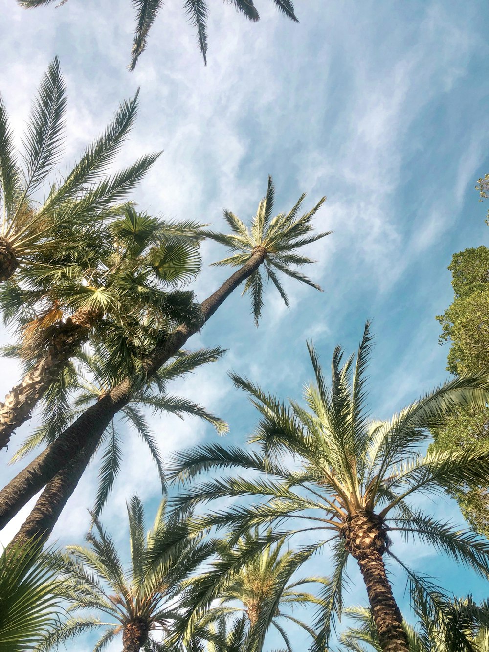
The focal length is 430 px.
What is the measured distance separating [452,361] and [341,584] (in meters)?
6.75

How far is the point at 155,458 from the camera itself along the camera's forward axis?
14.4 meters

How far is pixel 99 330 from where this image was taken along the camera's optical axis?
25.3ft

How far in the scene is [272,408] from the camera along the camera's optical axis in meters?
7.99

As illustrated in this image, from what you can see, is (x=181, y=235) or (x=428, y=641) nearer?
(x=428, y=641)

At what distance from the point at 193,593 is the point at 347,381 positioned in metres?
5.01

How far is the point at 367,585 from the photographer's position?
22.4ft

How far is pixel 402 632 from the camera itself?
612 centimetres

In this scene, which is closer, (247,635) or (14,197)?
(14,197)

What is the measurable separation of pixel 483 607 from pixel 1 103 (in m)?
11.4

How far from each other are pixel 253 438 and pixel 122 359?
3.97 meters

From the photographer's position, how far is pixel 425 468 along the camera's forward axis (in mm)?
7527

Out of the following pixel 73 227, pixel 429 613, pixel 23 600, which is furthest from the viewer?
pixel 73 227

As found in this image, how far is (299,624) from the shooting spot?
15531 mm

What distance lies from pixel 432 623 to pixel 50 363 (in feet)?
24.1

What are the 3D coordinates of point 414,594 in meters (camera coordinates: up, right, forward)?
(-4.48, 2.84, 7.23)

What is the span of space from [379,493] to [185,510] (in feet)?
11.4

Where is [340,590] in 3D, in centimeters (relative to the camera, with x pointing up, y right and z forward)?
(-481, 174, 788)

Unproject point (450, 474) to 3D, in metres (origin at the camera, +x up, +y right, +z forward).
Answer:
(-2.39, 3.32, 6.96)

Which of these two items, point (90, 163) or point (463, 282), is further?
point (463, 282)

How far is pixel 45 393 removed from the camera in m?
7.39

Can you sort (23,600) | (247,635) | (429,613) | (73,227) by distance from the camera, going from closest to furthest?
(23,600) → (429,613) → (73,227) → (247,635)

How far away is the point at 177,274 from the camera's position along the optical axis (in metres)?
8.16
